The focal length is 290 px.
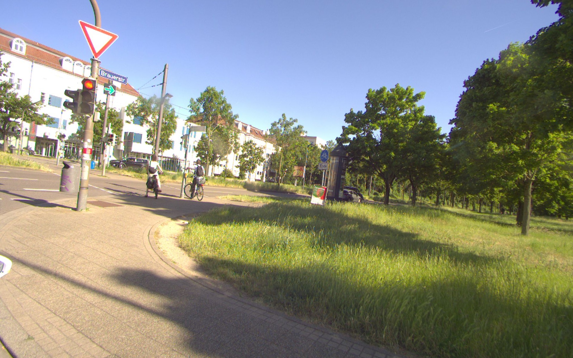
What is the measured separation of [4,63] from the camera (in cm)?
4190

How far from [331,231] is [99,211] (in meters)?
6.17

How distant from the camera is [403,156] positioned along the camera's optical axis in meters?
27.0

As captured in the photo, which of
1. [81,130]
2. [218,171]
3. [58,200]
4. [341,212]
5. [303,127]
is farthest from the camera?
[218,171]

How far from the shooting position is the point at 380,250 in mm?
6175

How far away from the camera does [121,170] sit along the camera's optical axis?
1123 inches

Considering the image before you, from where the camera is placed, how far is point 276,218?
28.3 feet

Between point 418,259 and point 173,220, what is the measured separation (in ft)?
19.9

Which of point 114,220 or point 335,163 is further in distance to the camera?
point 335,163

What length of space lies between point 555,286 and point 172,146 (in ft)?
175

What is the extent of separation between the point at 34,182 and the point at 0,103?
116 ft

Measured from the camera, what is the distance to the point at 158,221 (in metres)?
7.37

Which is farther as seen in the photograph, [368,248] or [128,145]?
[128,145]

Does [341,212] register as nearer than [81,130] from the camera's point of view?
Yes

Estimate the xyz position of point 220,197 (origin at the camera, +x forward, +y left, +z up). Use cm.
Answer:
(1692, 388, -60)

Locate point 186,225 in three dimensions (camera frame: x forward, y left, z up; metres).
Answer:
(7.56, 2.60, -0.94)

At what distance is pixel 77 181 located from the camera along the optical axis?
7128 millimetres

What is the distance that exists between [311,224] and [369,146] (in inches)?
714

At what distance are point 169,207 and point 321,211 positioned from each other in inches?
213

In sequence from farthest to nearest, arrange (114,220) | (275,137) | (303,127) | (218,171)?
(218,171) → (303,127) → (275,137) → (114,220)

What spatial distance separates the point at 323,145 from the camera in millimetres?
41834

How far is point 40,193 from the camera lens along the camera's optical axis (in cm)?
952

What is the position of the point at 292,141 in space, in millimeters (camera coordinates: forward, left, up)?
(32602, -557, 4827)
